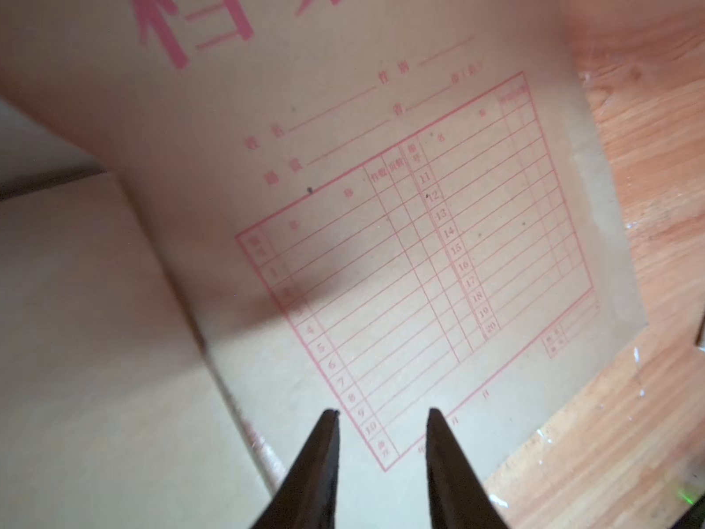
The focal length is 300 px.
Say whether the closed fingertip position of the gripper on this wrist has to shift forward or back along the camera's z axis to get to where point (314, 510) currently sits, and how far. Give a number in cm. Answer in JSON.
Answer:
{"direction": "back", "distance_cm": 2.6}

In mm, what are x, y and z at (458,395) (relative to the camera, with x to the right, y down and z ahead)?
(63, 72, 170)

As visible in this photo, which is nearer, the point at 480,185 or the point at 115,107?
the point at 115,107

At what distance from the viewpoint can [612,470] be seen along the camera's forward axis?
8.69 inches

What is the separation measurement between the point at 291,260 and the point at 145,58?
0.087 meters

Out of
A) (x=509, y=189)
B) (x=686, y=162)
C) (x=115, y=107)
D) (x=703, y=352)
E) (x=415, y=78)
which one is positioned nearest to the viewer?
(x=115, y=107)

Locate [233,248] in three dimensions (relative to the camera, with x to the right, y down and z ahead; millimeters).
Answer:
(-49, -6, 130)

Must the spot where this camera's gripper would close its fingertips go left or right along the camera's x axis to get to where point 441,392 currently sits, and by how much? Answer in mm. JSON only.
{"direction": "right", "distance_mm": 42}

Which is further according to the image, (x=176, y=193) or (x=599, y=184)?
(x=599, y=184)

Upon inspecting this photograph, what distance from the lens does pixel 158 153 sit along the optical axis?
0.119 m

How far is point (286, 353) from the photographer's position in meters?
0.142

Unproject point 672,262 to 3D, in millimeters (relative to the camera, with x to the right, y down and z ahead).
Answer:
(255, -1, 212)

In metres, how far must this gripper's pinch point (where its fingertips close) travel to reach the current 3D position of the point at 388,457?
0.085

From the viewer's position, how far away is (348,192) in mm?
139

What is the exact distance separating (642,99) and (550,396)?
20.1cm

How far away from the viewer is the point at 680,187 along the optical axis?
0.669 feet

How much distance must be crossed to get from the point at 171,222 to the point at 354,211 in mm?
75

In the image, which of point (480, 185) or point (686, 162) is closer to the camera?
point (480, 185)

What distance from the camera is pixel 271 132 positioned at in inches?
5.04

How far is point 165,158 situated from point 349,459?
15.4cm

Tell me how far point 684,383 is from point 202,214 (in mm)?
388

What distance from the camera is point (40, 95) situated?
109 millimetres

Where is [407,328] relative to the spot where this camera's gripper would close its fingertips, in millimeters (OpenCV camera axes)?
(21, -16, 61)

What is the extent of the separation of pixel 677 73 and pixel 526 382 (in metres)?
0.235

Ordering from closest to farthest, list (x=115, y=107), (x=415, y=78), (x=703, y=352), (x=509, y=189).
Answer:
(x=115, y=107) < (x=415, y=78) < (x=509, y=189) < (x=703, y=352)

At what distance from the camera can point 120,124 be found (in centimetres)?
11.5

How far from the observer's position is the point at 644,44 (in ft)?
0.581
